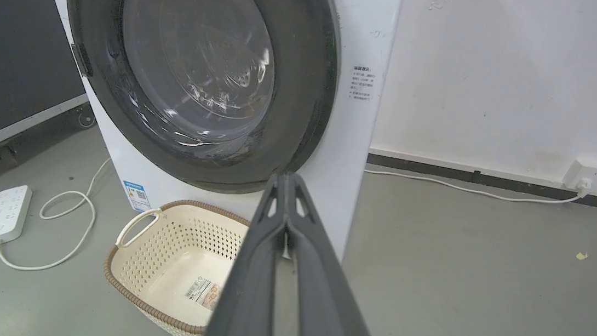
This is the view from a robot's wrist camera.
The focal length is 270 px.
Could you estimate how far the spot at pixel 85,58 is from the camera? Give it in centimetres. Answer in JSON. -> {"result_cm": 45.9}
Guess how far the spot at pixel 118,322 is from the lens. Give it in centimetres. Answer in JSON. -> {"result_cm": 52.9}
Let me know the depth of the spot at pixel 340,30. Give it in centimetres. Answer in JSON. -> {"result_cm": 35.1}
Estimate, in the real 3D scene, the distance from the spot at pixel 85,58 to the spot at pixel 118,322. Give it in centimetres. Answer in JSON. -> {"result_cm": 53.4}
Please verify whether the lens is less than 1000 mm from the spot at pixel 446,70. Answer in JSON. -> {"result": true}
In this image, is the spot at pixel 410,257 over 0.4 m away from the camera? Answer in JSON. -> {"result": true}
